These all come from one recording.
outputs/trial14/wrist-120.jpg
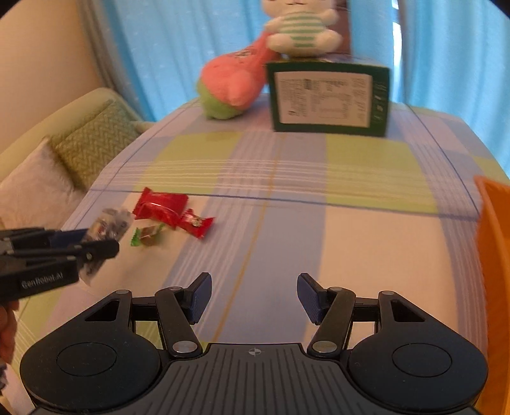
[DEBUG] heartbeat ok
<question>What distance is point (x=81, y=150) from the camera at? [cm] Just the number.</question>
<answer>84.4</answer>
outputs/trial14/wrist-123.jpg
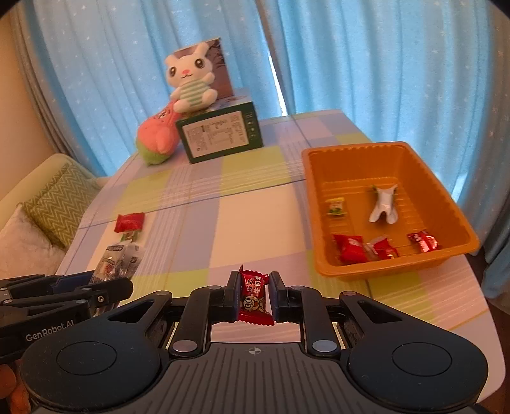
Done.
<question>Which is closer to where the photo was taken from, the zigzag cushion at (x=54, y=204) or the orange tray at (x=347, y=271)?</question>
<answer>orange tray</answer>
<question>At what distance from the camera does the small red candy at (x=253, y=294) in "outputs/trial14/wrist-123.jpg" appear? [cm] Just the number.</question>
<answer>12.7</answer>
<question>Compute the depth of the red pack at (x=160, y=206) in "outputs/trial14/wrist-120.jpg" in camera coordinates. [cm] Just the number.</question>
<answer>27.4</answer>
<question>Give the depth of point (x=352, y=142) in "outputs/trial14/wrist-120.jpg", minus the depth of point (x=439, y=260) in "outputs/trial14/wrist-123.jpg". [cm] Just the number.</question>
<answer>11.4</answer>
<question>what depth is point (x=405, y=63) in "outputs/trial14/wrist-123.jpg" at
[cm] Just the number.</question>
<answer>56.3</answer>
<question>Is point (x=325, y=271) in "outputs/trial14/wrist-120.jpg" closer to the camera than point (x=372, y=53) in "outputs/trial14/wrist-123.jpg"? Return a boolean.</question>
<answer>True</answer>
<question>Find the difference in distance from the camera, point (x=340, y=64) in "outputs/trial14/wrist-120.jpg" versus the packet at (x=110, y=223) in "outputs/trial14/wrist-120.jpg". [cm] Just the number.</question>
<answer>8.7</answer>
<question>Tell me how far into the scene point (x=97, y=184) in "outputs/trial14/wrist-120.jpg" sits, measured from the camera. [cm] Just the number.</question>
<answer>39.4</answer>
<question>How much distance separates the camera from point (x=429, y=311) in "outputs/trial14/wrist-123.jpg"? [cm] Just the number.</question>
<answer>21.9</answer>
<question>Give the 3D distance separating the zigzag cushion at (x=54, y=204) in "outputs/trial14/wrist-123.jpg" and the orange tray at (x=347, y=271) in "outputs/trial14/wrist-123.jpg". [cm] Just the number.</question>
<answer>135.3</answer>
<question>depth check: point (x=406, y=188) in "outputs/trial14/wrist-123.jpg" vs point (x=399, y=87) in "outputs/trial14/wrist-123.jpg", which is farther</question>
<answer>point (x=399, y=87) in "outputs/trial14/wrist-123.jpg"</answer>
